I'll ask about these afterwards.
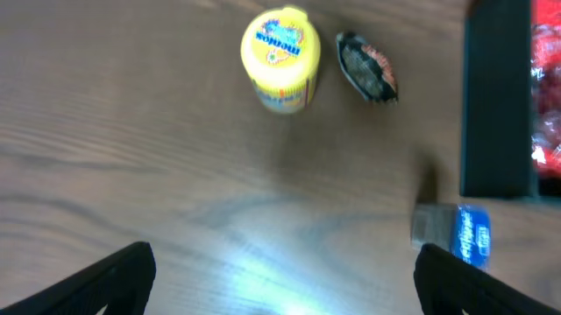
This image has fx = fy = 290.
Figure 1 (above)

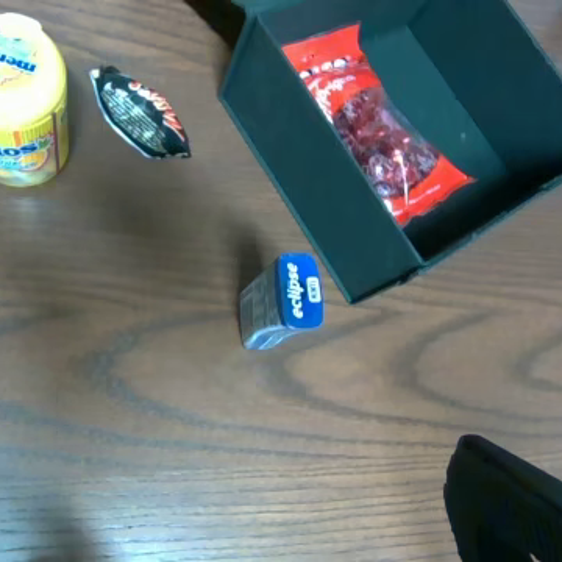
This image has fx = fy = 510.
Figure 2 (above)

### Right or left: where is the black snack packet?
Left.

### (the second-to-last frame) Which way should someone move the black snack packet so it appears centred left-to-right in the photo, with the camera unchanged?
Left.

